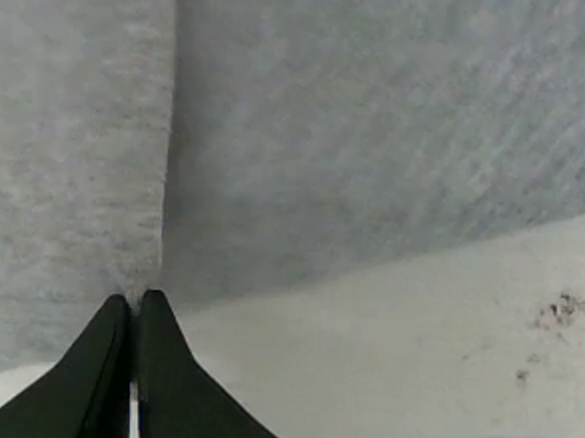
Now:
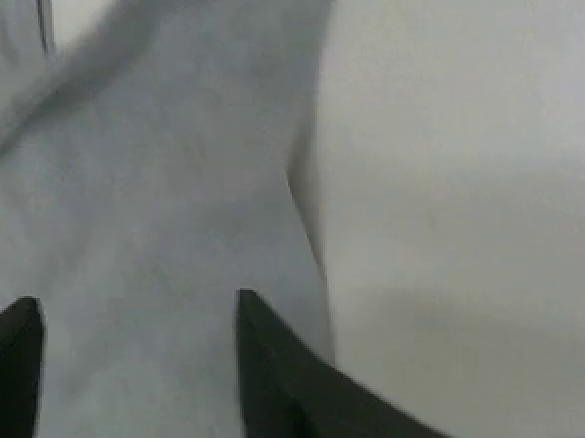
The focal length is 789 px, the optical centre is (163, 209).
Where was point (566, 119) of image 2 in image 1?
out of view
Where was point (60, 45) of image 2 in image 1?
out of view
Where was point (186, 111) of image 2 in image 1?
out of view
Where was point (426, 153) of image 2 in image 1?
out of view
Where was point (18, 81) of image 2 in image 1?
out of view
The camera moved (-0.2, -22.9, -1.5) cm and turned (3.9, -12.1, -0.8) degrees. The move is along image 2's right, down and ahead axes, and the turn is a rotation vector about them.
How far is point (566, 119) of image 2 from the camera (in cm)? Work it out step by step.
Same point in image 1: out of view, so can't triangulate
Estimated depth ≈ 18.8 cm
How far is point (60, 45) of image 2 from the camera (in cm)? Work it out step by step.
Same point in image 1: out of view, so can't triangulate
Estimated depth ≈ 29.4 cm
